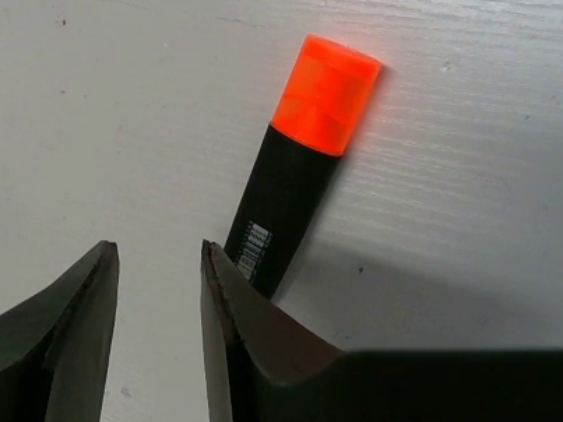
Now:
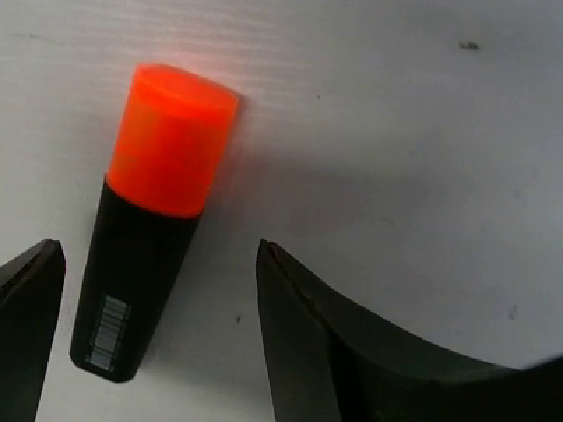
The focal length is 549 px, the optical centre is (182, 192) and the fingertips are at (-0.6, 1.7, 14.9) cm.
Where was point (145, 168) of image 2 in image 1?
[302, 109]
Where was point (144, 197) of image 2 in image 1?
[298, 134]
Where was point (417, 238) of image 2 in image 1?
[529, 199]
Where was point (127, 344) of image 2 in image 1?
[263, 272]
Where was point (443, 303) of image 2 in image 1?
[555, 268]
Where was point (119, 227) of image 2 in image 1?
[275, 161]
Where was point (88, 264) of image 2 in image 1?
[245, 195]
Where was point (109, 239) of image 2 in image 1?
[265, 173]
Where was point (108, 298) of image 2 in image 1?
[254, 225]
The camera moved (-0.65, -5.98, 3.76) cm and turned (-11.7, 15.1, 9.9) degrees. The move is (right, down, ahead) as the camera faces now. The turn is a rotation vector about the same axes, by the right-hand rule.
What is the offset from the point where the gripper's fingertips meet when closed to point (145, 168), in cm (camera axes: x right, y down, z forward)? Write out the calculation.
Match in image 1: (302, 109)
Lens distortion: small
Without the rotation = (302, 109) rotated by (11.7, -15.1, -9.9) degrees = (132, -16)
Parallax in y = -16 - 168 = -184 px
Pixels from centre = -16 - 192 = -208 px
Depth = (focal length × move down - pixels from centre × move ahead) / parallax = (549 × (-5.98) - (-208) × 3.76) / (-184) = (-3283.02 - (-782.08)) / (-184) = -2500.94 / (-184) = 13.6 cm
Right of the camera = (x - centre x) × depth / focal length = (145 - 182) × 13.6 / 549 = -0.9 cm
Down from the camera = (y - centre y) × depth / focal length = (168 - 192) × 13.6 / 549 = -0.6 cm
From the fingertips = (right, down, depth) - fingertips = (-0.9, -0.6, 13.6) - (-0.6, 1.7, 14.9) = (-0.3, -2.3, -1.3) cm
Between the fingers? no
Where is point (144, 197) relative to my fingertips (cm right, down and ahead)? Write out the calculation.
Match in image 1: (298, 134)
Lens distortion: small
Without the rotation = (298, 134) rotated by (11.7, -15.1, -9.9) degrees = (132, 11)
Parallax in y = 11 - 197 = -186 px
Pixels from centre = 11 - 192 = -181 px
Depth = (focal length × move down - pixels from centre × move ahead) / parallax = (549 × (-5.98) - (-181) × 3.76) / (-186) = (-3283.02 - (-680.56)) / (-186) = -2602.46 / (-186) = 14.0 cm
Right of the camera = (x - centre x) × depth / focal length = (144 - 182) × 14.0 / 549 = -1.0 cm
Down from the camera = (y - centre y) × depth / focal length = (197 - 192) × 14.0 / 549 = 0.1 cm
From the fingertips = (right, down, depth) - fingertips = (-1.0, 0.1, 14.0) - (-0.6, 1.7, 14.9) = (-0.4, -1.6, -0.9) cm
Between the fingers? maybe
